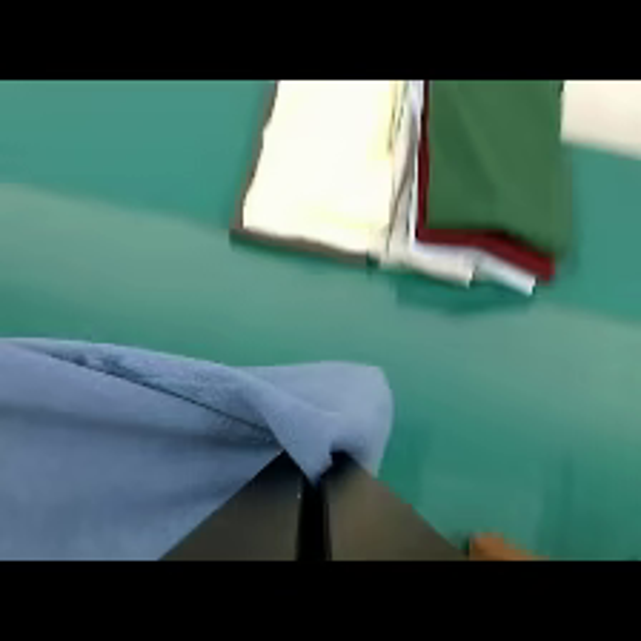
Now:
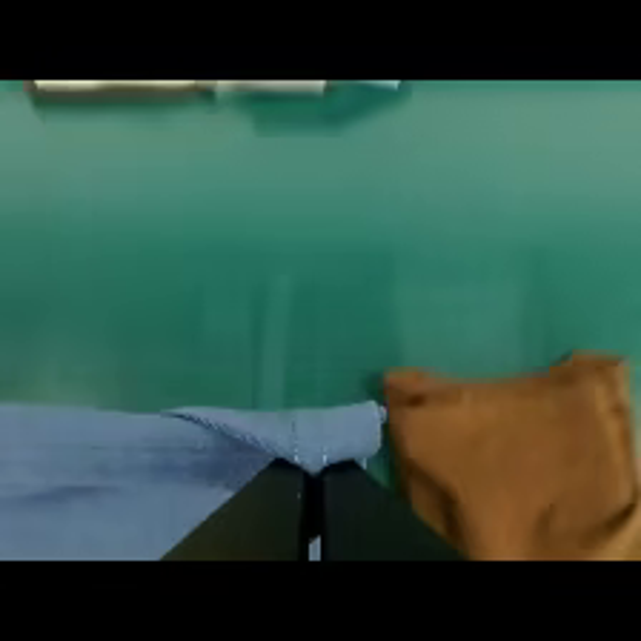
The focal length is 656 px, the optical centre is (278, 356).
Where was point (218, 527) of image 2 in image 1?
on the gripper
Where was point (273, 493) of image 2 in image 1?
on the gripper
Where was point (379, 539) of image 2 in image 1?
on the gripper
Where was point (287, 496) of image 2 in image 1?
on the gripper
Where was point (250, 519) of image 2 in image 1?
on the gripper
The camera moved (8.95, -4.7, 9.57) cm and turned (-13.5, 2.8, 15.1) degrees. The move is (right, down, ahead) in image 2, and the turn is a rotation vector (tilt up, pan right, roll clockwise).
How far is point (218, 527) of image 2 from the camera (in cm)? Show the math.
Match in image 1: it moves with the camera, so can't triangulate
Depth ~ 11.5 cm
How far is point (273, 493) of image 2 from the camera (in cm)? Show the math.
Match in image 1: it moves with the camera, so can't triangulate
Depth ~ 13.2 cm
